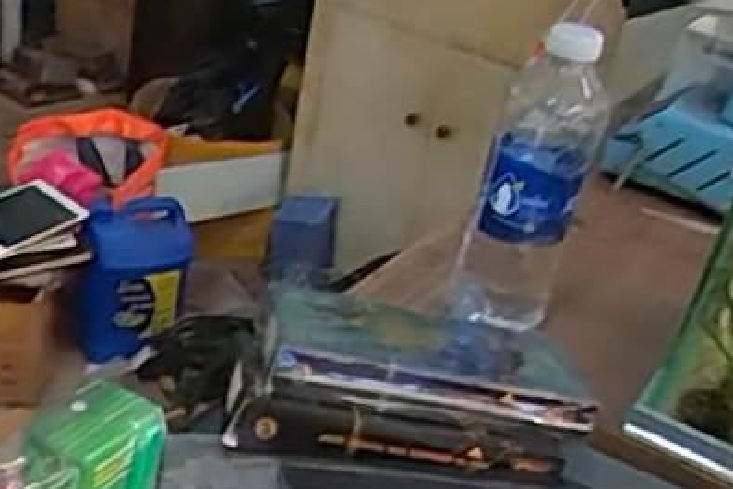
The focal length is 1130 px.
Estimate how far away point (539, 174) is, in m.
0.681
